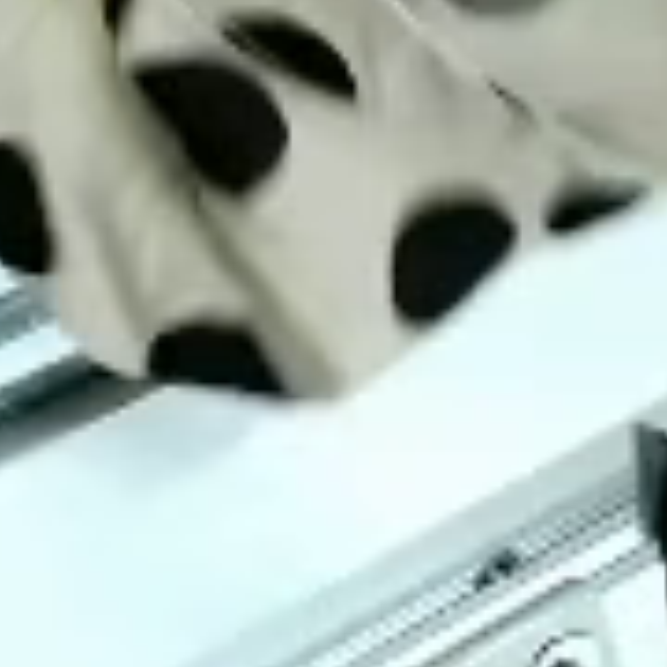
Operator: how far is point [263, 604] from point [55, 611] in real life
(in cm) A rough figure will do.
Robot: 4 cm
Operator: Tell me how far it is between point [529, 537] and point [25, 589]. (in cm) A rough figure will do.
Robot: 11 cm
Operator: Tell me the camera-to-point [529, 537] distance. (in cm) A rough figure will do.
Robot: 38 cm
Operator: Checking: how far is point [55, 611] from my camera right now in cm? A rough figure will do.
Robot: 36 cm
